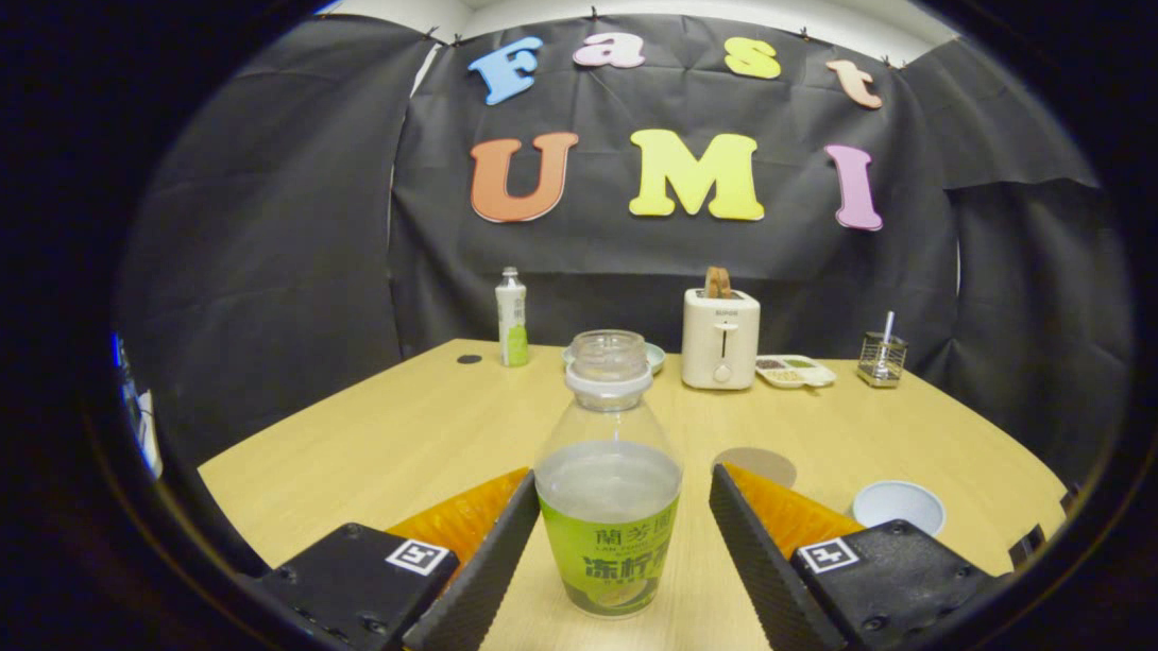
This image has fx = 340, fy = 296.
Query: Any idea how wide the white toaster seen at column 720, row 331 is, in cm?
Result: ~12.3 cm.
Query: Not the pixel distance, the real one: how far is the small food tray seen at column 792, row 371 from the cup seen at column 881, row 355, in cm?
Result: ~19.4 cm.
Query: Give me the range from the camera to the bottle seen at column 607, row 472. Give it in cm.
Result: ~11.0 cm.
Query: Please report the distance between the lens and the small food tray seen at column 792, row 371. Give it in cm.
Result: ~59.8 cm.
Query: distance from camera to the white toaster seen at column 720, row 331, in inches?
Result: ~20.2 in.
